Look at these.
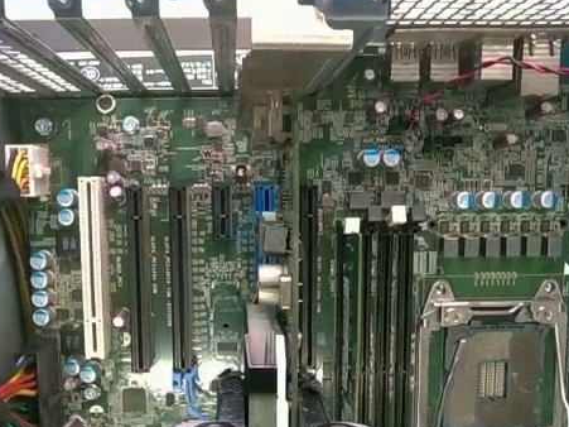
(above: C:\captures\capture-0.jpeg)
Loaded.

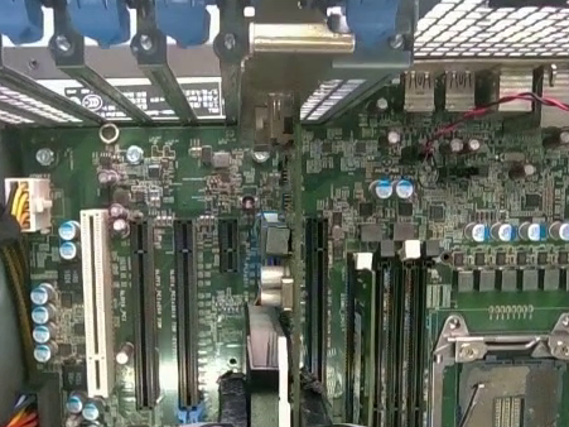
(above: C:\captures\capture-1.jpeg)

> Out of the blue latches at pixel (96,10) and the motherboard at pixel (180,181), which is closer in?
blue latches
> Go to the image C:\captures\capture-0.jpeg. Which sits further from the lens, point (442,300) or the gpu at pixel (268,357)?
point (442,300)
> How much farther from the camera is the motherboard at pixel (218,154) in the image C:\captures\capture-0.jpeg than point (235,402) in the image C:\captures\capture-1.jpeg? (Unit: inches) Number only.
4.3
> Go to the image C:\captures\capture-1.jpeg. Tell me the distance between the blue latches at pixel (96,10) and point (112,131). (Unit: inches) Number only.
4.9
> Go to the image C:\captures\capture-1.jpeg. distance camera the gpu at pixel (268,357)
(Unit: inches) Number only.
5.1
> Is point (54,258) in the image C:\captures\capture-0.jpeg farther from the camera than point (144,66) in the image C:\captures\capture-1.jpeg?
yes
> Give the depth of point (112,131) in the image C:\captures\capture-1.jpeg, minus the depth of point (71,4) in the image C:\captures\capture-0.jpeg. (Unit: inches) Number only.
3.9
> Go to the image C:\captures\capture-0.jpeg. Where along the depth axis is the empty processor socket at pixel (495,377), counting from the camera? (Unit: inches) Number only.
10.2
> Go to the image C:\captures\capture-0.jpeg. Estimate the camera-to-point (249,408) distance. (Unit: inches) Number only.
4.8
